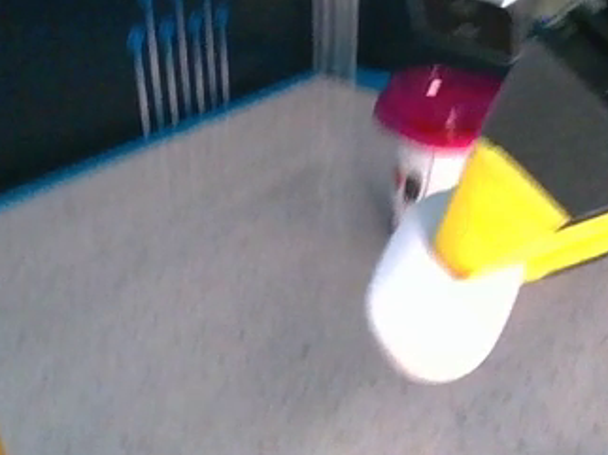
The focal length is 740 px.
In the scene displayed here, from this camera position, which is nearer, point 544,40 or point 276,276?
point 544,40

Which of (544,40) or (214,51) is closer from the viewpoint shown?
(544,40)

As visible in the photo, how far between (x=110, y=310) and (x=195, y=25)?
14.32 inches

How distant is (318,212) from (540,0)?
321mm

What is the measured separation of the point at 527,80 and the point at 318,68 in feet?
2.286

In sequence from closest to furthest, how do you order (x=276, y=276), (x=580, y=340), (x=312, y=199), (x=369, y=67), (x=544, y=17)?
(x=544, y=17) → (x=580, y=340) → (x=276, y=276) → (x=312, y=199) → (x=369, y=67)

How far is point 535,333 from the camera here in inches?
16.98

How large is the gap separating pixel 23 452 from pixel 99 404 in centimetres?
4.1

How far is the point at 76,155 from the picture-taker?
2.162 feet

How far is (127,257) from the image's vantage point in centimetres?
50.8

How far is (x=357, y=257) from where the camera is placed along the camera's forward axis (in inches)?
19.87

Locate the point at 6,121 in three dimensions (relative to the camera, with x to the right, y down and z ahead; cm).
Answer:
(-23.4, -8.4, 59.5)

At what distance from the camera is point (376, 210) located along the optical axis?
1.853ft

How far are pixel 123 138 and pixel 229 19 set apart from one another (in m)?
0.170

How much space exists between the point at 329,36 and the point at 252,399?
1.884ft

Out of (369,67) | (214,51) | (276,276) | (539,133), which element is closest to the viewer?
(539,133)

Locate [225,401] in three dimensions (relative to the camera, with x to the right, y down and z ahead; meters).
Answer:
(-0.040, 0.089, 0.386)

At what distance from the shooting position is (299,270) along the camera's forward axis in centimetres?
49.1

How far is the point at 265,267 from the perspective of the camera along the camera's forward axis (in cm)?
49.6

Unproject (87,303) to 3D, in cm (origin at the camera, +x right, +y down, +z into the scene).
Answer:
(-13.1, 4.6, 46.2)

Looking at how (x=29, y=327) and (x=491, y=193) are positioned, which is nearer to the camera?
(x=491, y=193)

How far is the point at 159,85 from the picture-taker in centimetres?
70.9

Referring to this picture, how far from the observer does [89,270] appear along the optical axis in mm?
494
